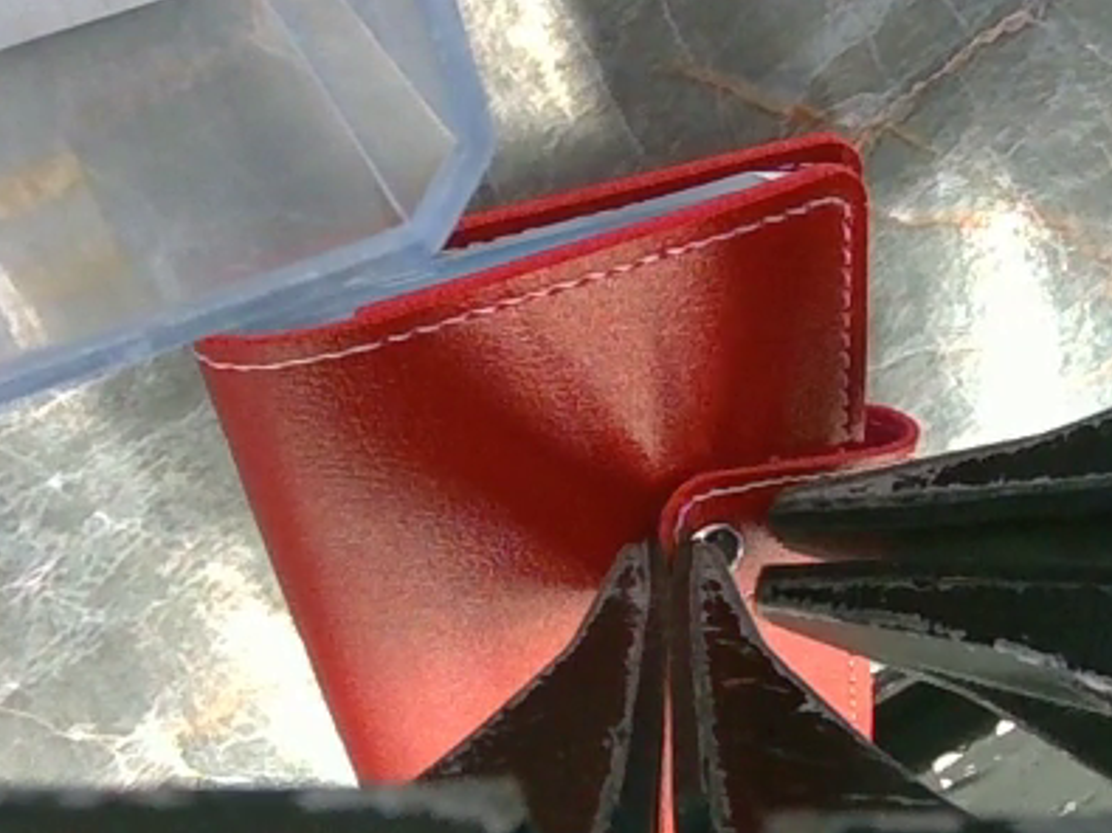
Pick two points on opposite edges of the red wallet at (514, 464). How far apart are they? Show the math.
True size ~ 7.5 cm
Edges: (278, 573), (866, 303)
Size in the image = sqrt((866 - 278)**2 + (573 - 303)**2) = 647 px
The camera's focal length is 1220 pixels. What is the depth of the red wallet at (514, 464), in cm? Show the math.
Distance = focal length * true size / size in the image = 1220 * 7.5 / 647 = 14.1 cm
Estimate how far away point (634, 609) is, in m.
0.119
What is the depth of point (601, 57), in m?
0.132
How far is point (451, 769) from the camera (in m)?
0.083
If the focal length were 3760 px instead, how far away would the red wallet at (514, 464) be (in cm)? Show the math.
Distance = focal length * true size / size in the image = 3760 * 7.5 / 647 = 43.6 cm
